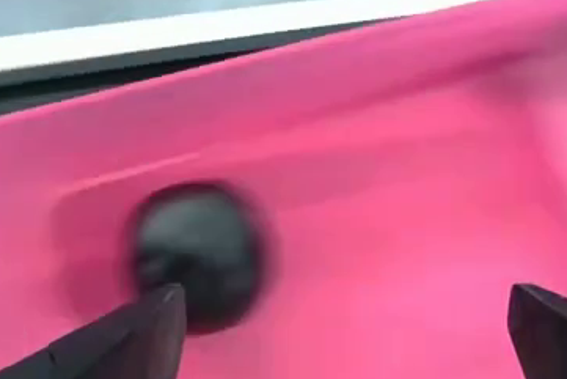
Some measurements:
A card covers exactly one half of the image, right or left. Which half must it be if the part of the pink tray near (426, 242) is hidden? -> right
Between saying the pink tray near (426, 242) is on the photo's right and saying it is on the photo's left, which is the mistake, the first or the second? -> the second
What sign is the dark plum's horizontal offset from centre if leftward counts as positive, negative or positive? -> positive
